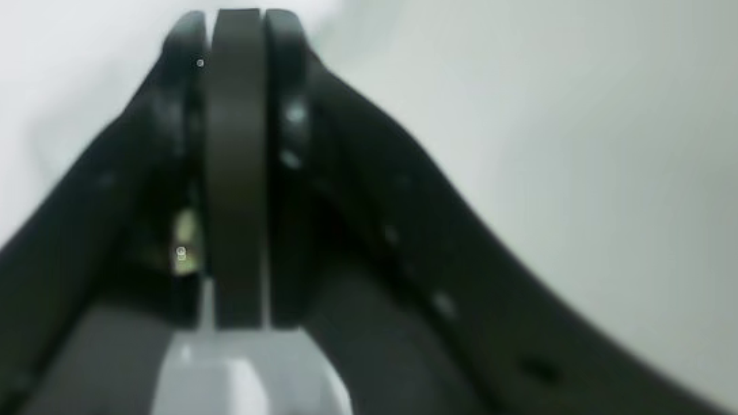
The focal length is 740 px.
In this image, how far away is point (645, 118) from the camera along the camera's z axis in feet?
0.633

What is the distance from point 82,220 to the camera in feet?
0.247

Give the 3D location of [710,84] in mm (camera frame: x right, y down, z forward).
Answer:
(87, -32, 197)

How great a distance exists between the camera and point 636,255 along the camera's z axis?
0.186 m

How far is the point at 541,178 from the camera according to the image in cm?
18.7

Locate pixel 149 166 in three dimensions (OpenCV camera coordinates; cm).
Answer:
(-2.5, -0.5, 8.4)

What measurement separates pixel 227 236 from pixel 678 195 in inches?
5.25

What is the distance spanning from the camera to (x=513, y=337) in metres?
0.066

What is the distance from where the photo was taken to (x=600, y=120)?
0.192 metres

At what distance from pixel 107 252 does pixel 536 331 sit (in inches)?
1.58

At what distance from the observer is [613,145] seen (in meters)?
0.191

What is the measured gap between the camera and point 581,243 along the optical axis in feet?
0.608

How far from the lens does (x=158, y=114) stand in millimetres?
90

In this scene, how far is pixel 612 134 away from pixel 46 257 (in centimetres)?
15.3

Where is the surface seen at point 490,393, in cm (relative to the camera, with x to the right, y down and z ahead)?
(0.9, 1.4, 6.0)
